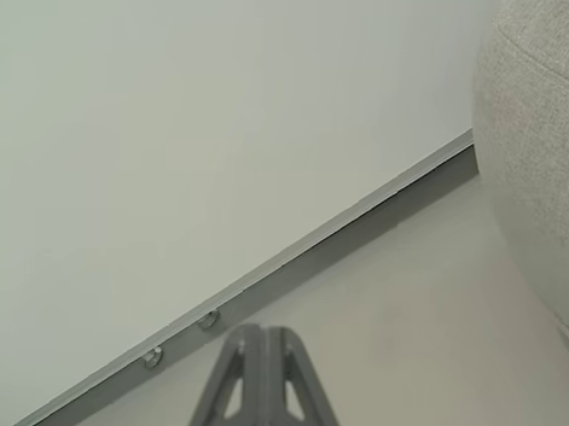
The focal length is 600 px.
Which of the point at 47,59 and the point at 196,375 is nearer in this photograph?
the point at 47,59

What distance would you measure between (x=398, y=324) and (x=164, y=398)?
36.0 cm

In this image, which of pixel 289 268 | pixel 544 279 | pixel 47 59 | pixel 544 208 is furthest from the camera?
pixel 289 268

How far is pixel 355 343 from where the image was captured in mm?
696

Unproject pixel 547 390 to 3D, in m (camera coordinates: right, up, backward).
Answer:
(0.238, -0.161, -0.531)

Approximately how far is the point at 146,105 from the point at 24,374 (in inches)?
17.24

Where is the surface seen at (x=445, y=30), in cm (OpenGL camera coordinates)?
(16.8, 18.9, -66.4)

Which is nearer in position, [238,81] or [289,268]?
[238,81]

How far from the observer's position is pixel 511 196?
0.373 meters

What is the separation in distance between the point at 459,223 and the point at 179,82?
1.218ft

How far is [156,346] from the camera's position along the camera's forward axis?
0.892 m

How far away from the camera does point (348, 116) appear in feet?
2.274

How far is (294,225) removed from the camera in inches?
29.69

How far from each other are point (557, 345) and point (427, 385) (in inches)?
5.06

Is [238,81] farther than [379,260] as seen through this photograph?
No

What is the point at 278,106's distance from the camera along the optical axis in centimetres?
67.1

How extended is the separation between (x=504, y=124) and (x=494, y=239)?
1.189ft

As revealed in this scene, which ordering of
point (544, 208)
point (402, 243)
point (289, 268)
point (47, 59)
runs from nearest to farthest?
point (544, 208), point (47, 59), point (402, 243), point (289, 268)

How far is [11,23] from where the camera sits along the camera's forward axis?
0.574 m

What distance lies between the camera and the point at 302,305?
2.608ft

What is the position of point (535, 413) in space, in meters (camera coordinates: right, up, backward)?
(0.225, -0.179, -0.522)

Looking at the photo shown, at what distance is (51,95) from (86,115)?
0.039 metres

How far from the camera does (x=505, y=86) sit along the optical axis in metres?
0.354
